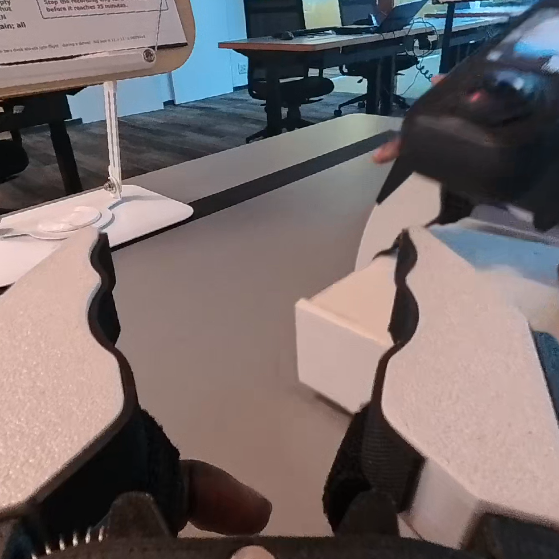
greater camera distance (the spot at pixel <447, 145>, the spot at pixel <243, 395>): spot at pixel <243, 395>
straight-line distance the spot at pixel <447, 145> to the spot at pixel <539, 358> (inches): 3
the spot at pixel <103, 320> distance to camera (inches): 4
